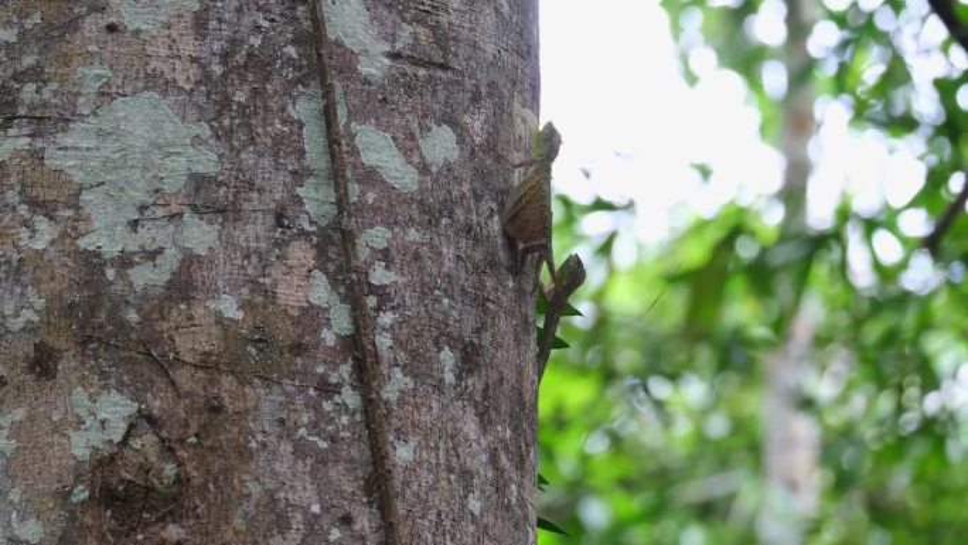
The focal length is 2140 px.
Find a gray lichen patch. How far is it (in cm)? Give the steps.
Pixel: (136, 181)
Edges: (112, 102), (166, 280)
Size in the image = √((166 - 112)² + (280 - 102)²) = 186 px
Physical size ≈ 9.0 cm
Distance = focal length · physical size / size in the image = 2140 · 9.0 / 186 = 103.5 cm
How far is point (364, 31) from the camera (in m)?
1.10
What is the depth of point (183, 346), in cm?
100.6
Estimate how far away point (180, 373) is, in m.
1.00
